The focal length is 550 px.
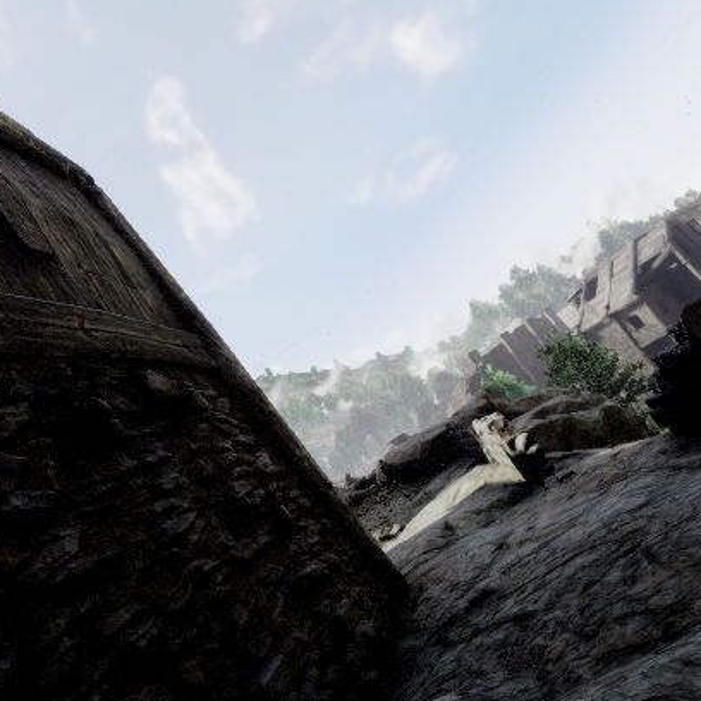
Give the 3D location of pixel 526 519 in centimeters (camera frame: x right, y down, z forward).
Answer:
(145, 142, 492)

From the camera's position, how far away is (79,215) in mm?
4529

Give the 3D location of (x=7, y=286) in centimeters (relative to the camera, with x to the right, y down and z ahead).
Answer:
(-193, -36, 287)

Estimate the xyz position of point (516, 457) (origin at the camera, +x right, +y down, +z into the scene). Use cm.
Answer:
(176, 115, 631)

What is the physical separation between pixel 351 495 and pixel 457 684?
12.8m

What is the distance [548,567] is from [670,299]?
4074 centimetres

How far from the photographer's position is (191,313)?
5182mm

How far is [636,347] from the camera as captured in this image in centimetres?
3855

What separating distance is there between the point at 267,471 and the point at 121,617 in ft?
7.44

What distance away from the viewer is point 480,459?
10.0 metres

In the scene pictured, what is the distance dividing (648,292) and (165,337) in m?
39.6

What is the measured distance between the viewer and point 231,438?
4195 mm

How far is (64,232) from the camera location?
13.1ft

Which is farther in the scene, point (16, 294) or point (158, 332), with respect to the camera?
point (158, 332)

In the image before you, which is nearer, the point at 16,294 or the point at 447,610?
the point at 16,294

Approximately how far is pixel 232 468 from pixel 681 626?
103 inches

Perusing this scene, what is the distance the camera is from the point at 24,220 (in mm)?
3353

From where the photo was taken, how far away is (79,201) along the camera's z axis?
16.0ft

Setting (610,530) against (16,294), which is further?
(610,530)

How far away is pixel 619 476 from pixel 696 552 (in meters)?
1.77

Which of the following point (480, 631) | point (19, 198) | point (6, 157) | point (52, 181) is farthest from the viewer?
point (52, 181)

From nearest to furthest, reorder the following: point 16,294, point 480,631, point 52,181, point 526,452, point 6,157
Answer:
point 16,294, point 480,631, point 6,157, point 52,181, point 526,452

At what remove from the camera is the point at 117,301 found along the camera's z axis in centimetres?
406
